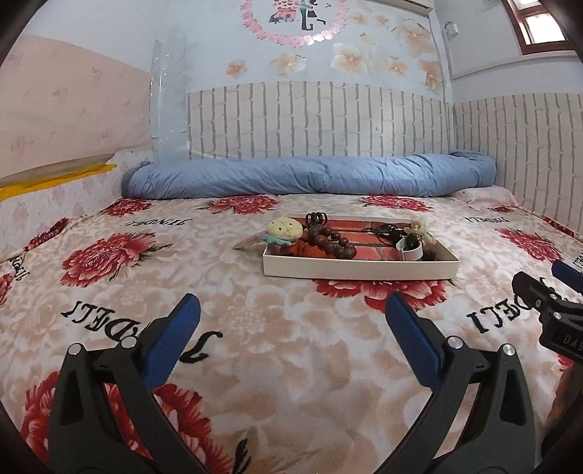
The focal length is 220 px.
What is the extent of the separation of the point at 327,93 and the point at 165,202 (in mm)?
1087

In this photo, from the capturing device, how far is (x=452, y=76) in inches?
40.27

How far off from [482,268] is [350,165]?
0.752 meters

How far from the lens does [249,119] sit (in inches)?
47.88

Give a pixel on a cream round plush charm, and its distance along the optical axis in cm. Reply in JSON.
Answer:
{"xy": [284, 229], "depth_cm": 36.2}

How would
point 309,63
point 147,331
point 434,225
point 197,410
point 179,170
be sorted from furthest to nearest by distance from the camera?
point 309,63 → point 179,170 → point 434,225 → point 197,410 → point 147,331

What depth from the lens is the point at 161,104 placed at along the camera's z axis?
3.675 feet

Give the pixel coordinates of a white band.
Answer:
(412, 252)

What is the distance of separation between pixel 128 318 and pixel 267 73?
139.6cm

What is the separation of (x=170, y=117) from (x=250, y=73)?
22.81 inches

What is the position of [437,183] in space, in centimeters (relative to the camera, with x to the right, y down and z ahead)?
(68.6, -22.9, 88.3)

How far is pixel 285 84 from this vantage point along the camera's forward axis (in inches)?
44.96

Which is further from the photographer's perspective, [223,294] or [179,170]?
[179,170]

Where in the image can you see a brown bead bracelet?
[332,241]

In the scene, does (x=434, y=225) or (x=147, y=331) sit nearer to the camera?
(x=147, y=331)

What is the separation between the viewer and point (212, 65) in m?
1.072

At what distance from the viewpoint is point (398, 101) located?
116.4 centimetres

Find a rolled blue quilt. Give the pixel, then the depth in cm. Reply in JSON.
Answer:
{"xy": [310, 175], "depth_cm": 91.3}

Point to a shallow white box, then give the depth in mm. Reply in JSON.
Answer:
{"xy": [359, 272], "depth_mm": 320}

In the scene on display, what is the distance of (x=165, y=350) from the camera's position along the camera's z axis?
0.227 feet

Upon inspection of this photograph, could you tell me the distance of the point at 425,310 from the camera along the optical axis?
9.78 inches

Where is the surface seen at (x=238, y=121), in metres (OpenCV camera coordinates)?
(-0.321, -0.666, 1.218)

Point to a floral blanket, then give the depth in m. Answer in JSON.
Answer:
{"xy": [255, 346], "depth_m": 0.211}
